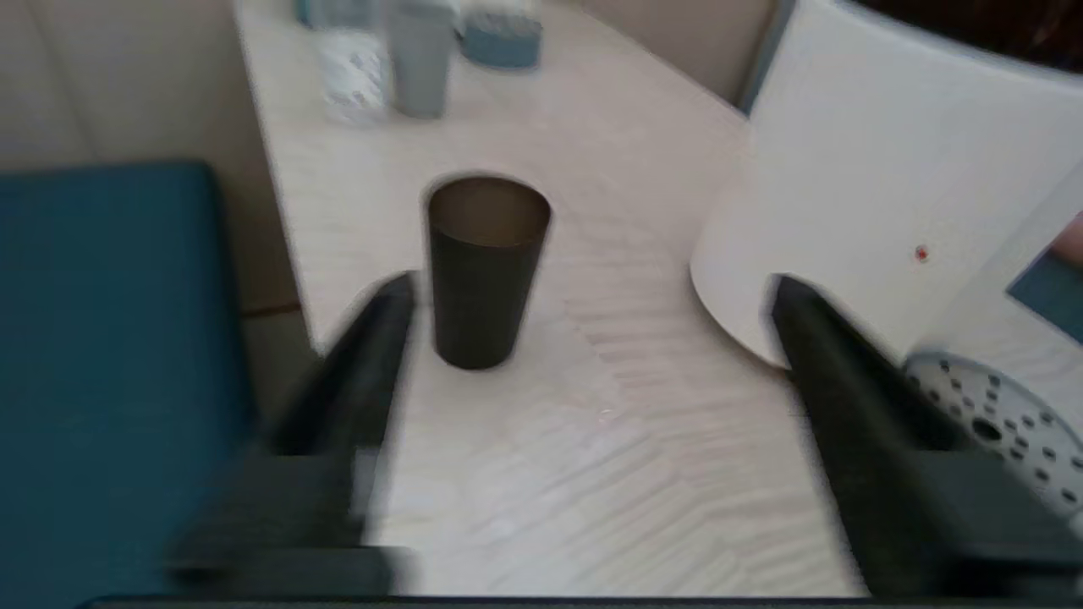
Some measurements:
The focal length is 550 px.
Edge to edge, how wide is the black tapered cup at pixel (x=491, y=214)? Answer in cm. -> Roughly 6.0 cm
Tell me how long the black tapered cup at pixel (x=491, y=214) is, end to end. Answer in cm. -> Roughly 12.6 cm
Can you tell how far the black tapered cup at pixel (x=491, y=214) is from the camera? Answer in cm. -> Roughly 35.0 cm
